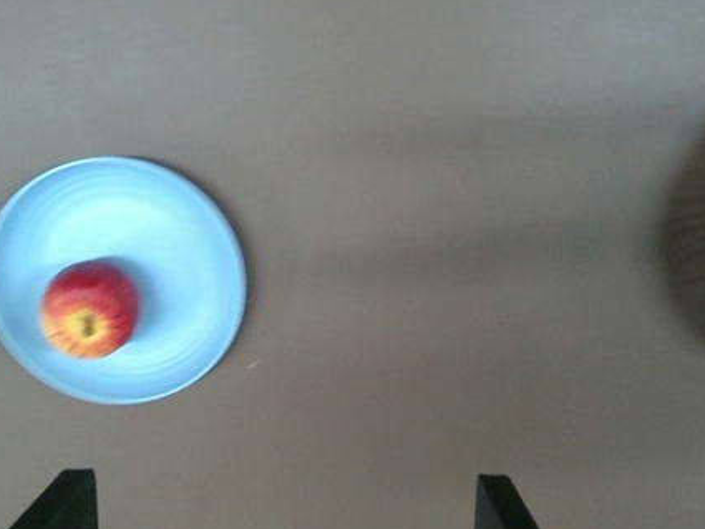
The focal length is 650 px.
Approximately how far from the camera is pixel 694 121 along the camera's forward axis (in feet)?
1.73

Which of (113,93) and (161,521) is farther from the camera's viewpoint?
(161,521)

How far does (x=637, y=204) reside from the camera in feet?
1.77

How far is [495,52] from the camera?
1.643 feet

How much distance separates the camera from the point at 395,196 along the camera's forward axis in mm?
520

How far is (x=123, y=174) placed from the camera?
18.95 inches

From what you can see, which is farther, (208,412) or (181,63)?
(208,412)

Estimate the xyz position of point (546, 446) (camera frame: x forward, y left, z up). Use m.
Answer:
(0.586, -0.175, -0.165)

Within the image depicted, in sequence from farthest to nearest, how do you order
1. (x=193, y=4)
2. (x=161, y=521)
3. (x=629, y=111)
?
1. (x=161, y=521)
2. (x=629, y=111)
3. (x=193, y=4)

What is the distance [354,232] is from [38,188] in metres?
0.24

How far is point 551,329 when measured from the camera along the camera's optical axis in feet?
1.83

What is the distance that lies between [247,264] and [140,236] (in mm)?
88

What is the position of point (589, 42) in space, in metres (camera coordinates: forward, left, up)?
(0.506, -0.184, 0.173)

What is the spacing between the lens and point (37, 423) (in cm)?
53.8

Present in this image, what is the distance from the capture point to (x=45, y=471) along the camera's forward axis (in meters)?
0.55

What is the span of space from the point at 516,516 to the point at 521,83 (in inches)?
17.18

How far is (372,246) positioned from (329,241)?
0.117 ft

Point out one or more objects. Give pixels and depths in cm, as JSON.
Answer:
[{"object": "apple", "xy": [90, 310], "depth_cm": 45.2}, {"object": "blue plate", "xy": [166, 244], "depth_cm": 50.4}]
